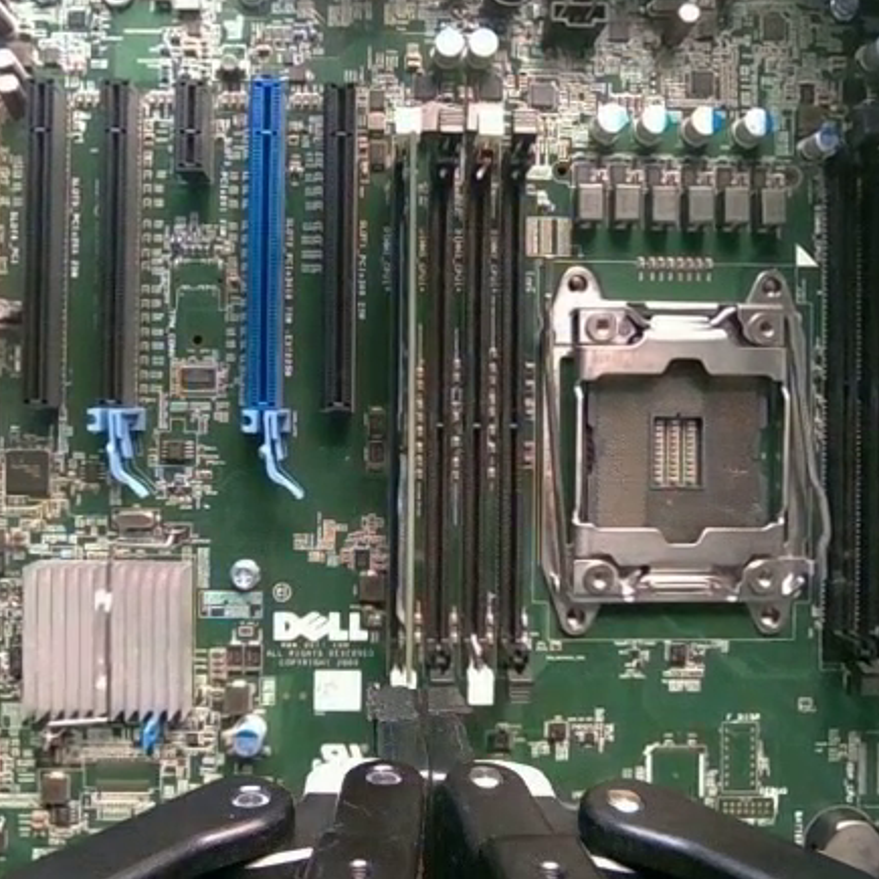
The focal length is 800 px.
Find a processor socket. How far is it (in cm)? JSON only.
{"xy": [675, 443], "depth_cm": 22.5}
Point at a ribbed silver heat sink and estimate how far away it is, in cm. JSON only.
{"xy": [104, 637], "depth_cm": 21.5}
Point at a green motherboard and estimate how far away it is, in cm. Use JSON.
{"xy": [203, 522], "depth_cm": 22.4}
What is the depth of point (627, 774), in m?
0.23
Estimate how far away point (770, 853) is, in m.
0.09
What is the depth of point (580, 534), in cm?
22.1
